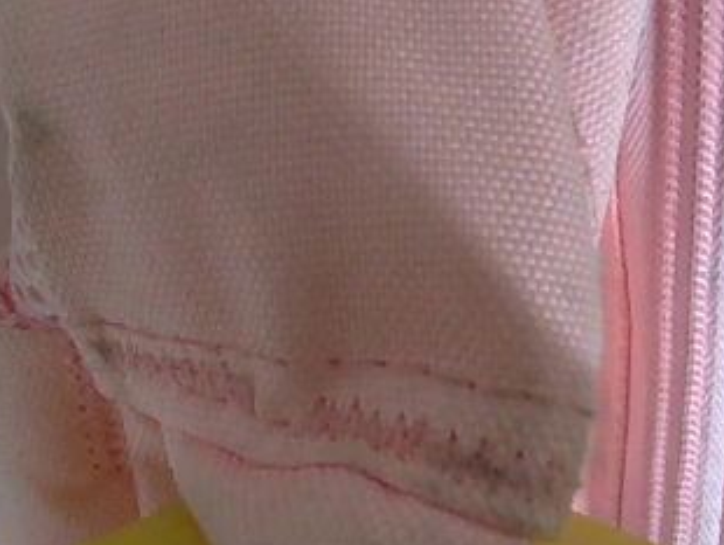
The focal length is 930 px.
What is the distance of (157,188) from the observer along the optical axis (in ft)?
0.248

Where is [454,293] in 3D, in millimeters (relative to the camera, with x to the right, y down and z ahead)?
(6, 1, 64)

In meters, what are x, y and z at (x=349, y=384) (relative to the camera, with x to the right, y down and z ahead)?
(-0.001, 0.008, 0.068)

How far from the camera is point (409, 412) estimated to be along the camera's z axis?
65mm

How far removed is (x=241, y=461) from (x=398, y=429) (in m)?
0.014

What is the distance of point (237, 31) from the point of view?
0.236 feet

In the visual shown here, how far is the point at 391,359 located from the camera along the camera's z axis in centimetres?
6.7

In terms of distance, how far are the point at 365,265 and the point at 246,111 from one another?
0.016 metres

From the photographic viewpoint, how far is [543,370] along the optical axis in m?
0.062

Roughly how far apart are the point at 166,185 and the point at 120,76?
0.010 metres

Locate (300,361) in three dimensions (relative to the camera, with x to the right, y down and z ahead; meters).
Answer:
(-0.005, 0.007, 0.071)

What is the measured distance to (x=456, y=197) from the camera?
2.52 inches

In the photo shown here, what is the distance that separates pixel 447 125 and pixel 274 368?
23 mm

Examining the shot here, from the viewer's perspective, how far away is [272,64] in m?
0.070

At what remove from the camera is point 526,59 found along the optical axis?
66 millimetres

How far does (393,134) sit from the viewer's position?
6.6 centimetres

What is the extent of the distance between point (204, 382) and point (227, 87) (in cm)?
2.3

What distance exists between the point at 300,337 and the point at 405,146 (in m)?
0.017
